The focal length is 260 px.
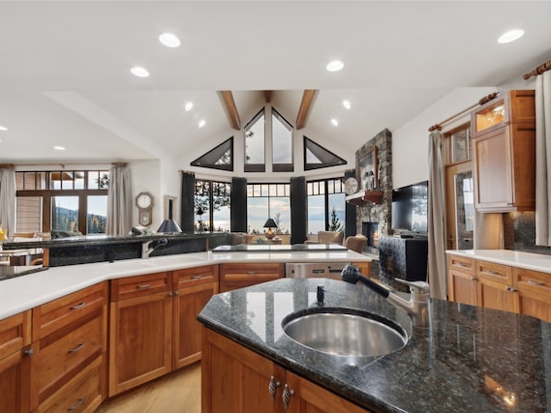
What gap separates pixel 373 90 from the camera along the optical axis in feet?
14.3

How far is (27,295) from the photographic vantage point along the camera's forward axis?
1.22 m

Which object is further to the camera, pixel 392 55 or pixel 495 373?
pixel 392 55

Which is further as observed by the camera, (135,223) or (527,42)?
(135,223)

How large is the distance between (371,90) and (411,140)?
1.11 metres

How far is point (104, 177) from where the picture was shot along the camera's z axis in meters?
6.34

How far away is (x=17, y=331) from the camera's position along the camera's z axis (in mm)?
1079

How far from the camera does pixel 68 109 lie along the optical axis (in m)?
3.29

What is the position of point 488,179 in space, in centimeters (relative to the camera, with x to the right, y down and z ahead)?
(200, -25, 246)

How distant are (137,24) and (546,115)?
312 cm

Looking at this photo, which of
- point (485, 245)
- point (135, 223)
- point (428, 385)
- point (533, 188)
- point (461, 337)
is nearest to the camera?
point (428, 385)

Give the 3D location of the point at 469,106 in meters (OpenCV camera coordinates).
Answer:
(2.28, -1.18, 3.08)

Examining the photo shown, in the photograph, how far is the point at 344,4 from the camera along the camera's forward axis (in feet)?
5.34

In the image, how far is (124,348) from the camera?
1727 millimetres

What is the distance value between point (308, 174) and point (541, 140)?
604cm

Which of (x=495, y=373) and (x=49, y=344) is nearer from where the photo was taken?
(x=495, y=373)

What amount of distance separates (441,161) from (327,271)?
92.6 inches

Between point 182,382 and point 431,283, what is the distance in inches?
123

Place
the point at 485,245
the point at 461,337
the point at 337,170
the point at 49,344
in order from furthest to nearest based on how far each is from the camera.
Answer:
the point at 337,170, the point at 485,245, the point at 49,344, the point at 461,337

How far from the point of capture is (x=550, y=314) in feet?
5.37

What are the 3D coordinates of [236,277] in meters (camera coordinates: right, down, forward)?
(-0.35, 0.63, 2.26)

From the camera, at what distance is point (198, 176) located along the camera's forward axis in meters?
7.43

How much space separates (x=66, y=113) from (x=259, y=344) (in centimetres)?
423
